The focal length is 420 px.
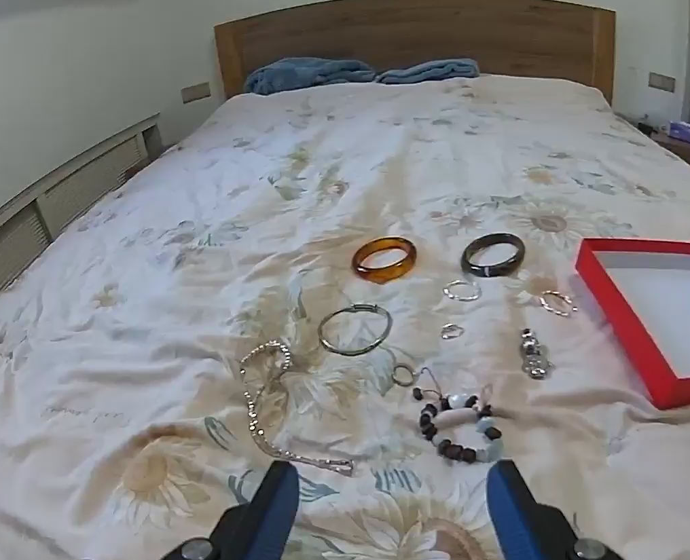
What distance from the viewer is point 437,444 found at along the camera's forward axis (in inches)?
10.38

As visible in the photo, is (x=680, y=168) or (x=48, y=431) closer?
(x=48, y=431)

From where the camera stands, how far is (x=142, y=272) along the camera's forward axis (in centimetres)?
55.5

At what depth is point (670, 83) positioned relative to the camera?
151.4cm

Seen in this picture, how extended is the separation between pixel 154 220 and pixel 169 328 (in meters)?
0.433

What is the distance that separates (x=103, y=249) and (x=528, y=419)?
0.736 meters

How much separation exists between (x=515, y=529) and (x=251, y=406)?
263 millimetres

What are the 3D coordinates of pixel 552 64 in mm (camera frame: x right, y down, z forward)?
(905, -1063, 1592)

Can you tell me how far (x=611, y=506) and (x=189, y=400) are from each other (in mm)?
319

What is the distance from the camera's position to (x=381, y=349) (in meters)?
0.364

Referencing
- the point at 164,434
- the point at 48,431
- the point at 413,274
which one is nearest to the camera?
the point at 164,434

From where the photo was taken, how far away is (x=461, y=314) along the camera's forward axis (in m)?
0.390

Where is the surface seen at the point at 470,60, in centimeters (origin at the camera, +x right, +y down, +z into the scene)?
(48.7, -95.8, 154.1)

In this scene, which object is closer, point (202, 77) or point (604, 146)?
point (604, 146)

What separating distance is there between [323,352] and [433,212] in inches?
11.72

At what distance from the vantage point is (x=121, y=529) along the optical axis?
0.195m

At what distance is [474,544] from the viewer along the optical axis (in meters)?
0.183

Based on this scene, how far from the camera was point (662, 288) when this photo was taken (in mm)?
376

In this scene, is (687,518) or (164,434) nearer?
(687,518)

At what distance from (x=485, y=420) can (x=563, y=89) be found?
155.5 centimetres

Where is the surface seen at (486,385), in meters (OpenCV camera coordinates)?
(0.109, 0.080, 0.302)

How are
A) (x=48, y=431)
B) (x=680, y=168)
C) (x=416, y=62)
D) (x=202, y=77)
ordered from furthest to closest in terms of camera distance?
1. (x=202, y=77)
2. (x=416, y=62)
3. (x=680, y=168)
4. (x=48, y=431)

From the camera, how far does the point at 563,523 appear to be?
2.80 inches
